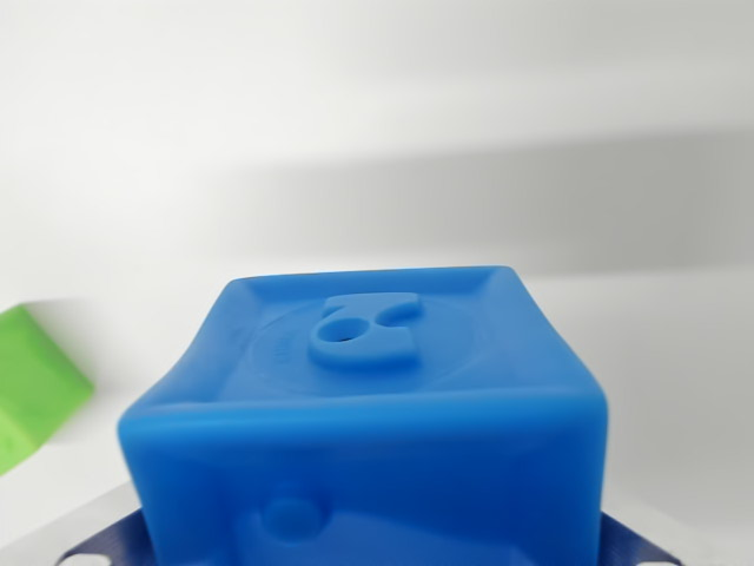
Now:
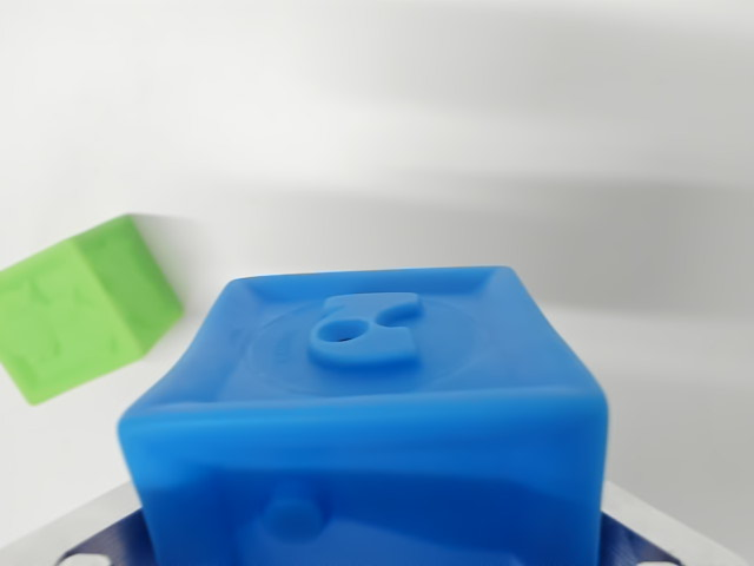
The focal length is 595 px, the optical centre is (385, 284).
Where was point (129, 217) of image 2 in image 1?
[18, 306]
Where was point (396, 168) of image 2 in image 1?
[269, 211]
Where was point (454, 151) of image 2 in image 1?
[323, 184]
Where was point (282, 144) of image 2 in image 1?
[150, 208]
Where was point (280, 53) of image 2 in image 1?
[127, 119]
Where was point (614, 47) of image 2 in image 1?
[461, 50]
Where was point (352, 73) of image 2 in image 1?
[203, 125]
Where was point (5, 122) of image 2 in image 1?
out of view
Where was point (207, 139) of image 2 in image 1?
[76, 217]
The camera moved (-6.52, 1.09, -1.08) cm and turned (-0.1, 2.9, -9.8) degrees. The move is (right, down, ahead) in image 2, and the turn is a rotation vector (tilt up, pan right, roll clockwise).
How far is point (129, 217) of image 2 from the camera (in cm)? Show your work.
In image 1: (18, 306)
Lens distortion: small
With the camera's turn undone = (18, 306) rotated by (0.1, -2.9, 9.8) degrees = (-23, 238)
Parallax in x = -23 − 129 = -152 px
Pixels from centre = -23 − 385 = -408 px
Depth = (focal length × move right − pixels from centre × move ahead) / parallax = (595 × (-6.52) − (-408) × (-1.08)) / (-152) = (-3879.4 − 440.64) / (-152) = -4320.04 / (-152) = 28.4 cm
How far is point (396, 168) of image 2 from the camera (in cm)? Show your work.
In image 1: (269, 211)
Lens distortion: small
With the camera's turn undone = (269, 211) rotated by (0.1, -2.9, 9.8) degrees = (252, 188)
Parallax in x = 252 − 396 = -144 px
Pixels from centre = 252 − 385 = -133 px
Depth = (focal length × move right − pixels from centre × move ahead) / parallax = (595 × (-6.52) − (-133) × (-1.08)) / (-144) = (-3879.4 − 143.64) / (-144) = -4023.04 / (-144) = 27.9 cm
